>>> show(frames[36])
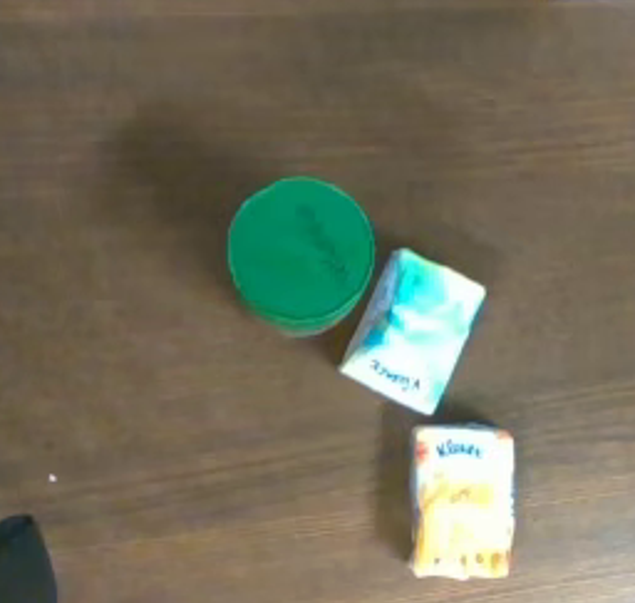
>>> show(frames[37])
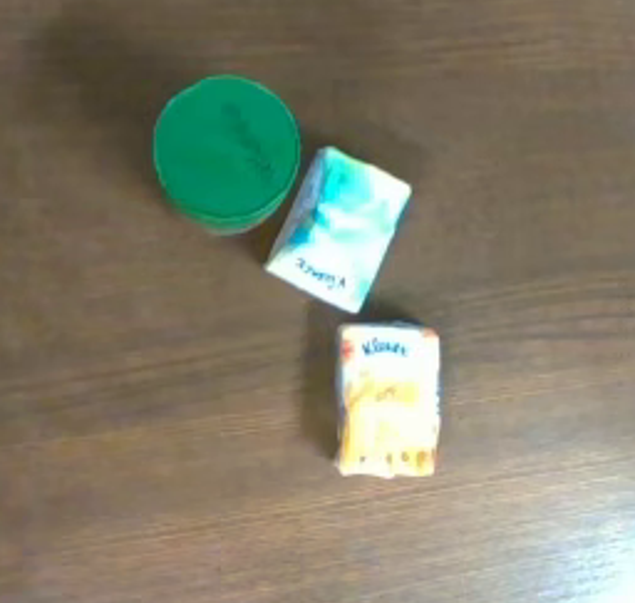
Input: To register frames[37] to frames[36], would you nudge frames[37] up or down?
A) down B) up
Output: A
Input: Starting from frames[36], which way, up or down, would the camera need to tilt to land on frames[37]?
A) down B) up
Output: A
